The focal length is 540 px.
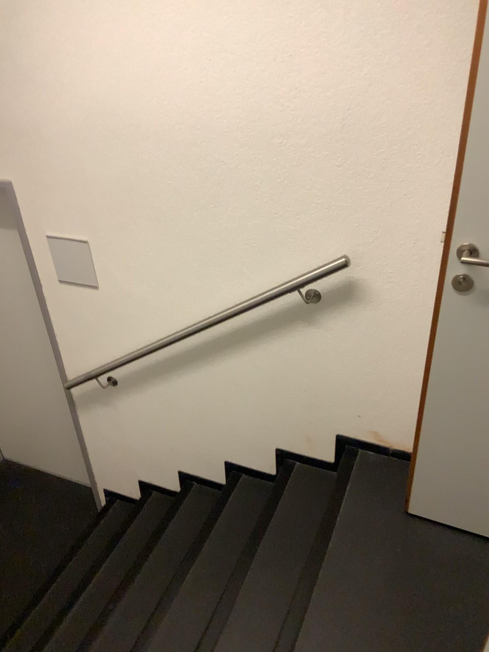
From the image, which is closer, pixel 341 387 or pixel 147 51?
pixel 147 51

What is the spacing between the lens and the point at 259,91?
5.42ft

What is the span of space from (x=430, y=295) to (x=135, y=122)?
1.15 meters

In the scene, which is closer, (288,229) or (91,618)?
(288,229)

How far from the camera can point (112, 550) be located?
105 inches

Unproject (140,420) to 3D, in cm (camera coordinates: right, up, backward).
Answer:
(-52, -51, -270)

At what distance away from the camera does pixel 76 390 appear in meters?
2.71

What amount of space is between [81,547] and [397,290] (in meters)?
2.14

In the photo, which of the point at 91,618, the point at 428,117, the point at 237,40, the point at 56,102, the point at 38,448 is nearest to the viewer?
the point at 428,117

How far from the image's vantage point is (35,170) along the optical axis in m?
2.16

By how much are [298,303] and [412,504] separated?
81cm

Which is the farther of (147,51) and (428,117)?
(147,51)

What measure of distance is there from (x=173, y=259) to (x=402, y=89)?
1024 mm

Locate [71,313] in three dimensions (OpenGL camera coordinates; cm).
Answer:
(-80, 3, -251)

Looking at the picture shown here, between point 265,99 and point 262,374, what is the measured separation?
1.07 meters

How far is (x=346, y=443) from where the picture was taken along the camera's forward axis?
223 cm

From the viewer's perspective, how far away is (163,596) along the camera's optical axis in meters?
2.10

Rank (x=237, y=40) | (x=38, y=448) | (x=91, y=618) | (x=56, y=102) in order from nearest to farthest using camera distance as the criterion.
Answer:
(x=237, y=40)
(x=56, y=102)
(x=91, y=618)
(x=38, y=448)

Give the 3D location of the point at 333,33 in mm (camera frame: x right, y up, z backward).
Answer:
(249, 789, -1494)

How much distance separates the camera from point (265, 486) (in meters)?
2.48

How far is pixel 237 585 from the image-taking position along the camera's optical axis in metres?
2.01

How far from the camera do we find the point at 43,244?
2340 millimetres

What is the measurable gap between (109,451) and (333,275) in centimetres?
174
